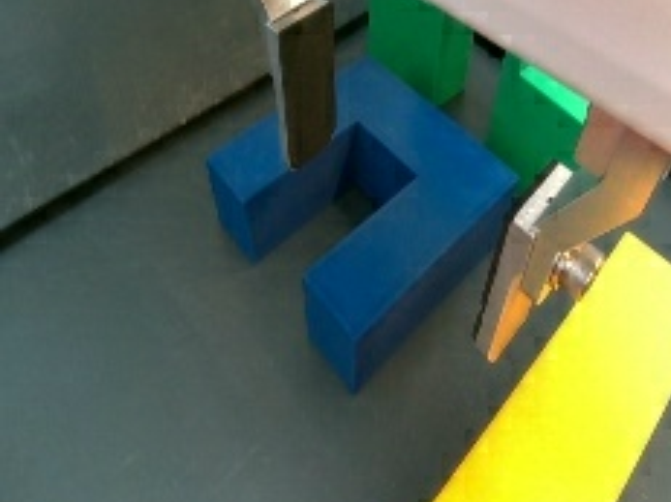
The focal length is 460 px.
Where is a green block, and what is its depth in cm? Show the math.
Location: (413, 39)
Edges: (369, 11), (466, 76)
Apparent size = sqrt((466 - 369)^2 + (76 - 11)^2) = 117 px
Actual size ≈ 6.6 cm
Depth = focal length * actual size / apparent size = 460 * 6.6 / 117 = 25.9 cm
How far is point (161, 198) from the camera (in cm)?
23.1
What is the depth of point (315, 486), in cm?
16.6
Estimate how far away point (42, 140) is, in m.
0.214
